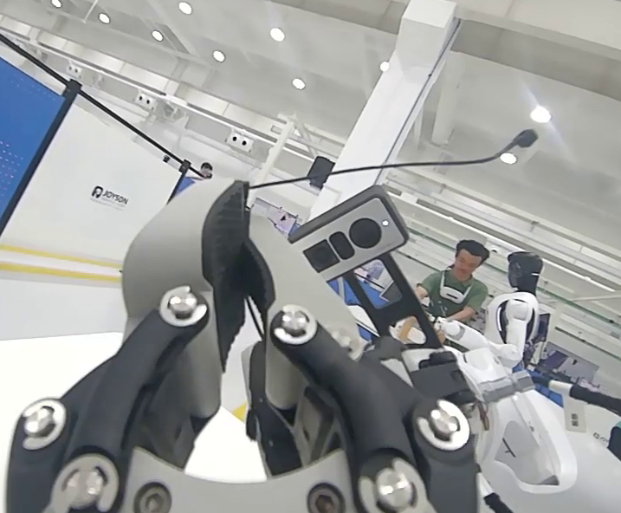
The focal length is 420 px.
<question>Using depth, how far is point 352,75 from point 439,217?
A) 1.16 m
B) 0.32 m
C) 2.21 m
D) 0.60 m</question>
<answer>C)</answer>
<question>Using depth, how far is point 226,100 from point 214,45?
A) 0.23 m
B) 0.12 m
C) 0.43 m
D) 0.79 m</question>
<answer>D)</answer>
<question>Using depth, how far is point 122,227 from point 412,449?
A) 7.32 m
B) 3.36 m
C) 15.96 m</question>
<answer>B)</answer>
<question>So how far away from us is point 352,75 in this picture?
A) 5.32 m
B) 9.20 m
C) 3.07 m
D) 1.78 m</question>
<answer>A)</answer>
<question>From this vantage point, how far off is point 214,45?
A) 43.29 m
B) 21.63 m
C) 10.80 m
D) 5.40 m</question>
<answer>D)</answer>
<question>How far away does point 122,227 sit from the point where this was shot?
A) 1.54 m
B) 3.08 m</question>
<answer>B)</answer>
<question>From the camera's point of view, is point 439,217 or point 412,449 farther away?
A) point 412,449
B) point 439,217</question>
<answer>B)</answer>
